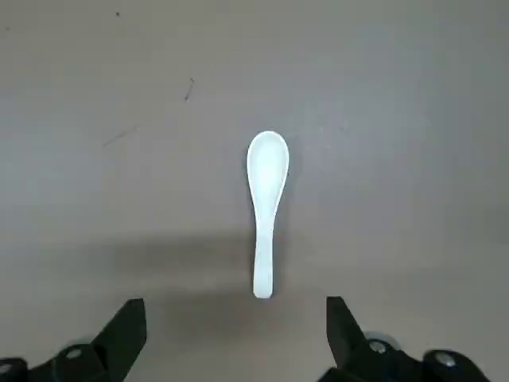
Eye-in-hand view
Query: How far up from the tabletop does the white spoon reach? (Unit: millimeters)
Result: It's 18 mm tall.
